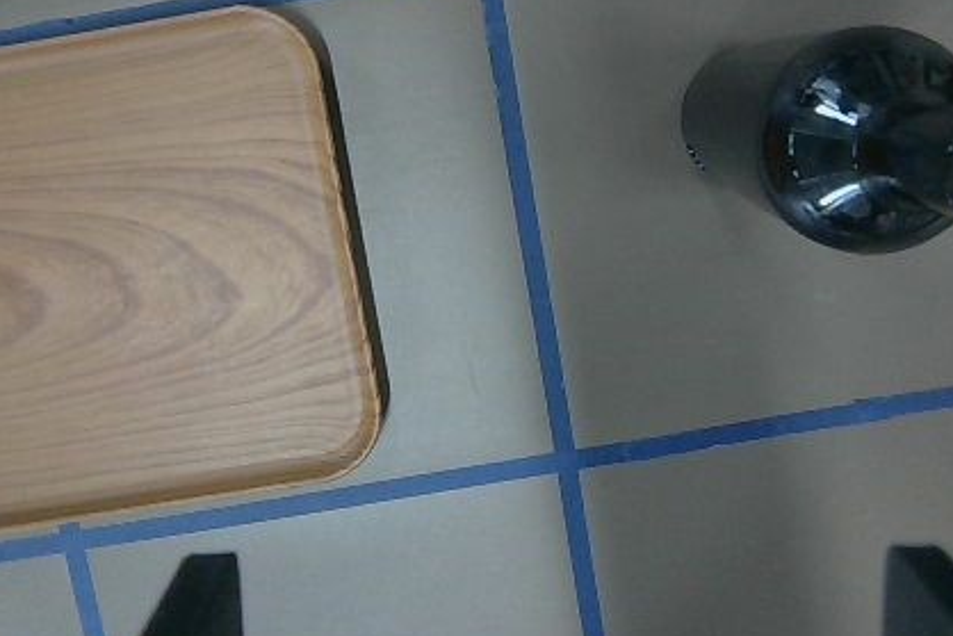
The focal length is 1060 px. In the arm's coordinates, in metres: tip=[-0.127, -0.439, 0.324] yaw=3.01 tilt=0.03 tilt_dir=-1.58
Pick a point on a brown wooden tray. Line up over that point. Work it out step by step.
Brown wooden tray: at (49, 286)
Where the gripper would land: (509, 262)
Gap right in the picture ~ -0.216 m
Gap up in the picture ~ -0.006 m
Picture right, in the arm's axes = (cos(yaw), sin(yaw)) = (cos(3.01), sin(3.01)) = (-0.991, 0.131)
Picture up, in the arm's axes = (-sin(yaw), cos(yaw)) = (-0.131, -0.991)
Move = gap right * picture right + gap up * picture up = -0.216 * (-0.991, 0.131) + (-0.006) * (-0.131, -0.991) = (0.215, -0.022) m
Goal = tip + move = (-0.127, -0.439) + (0.215, -0.022) = (0.088, -0.461) m
Distance to move = sqrt(0.215**2 + (-0.022)**2) = 0.216 m
Already lined up (within 0.02 m)? 0.216 >= 0.02, so no
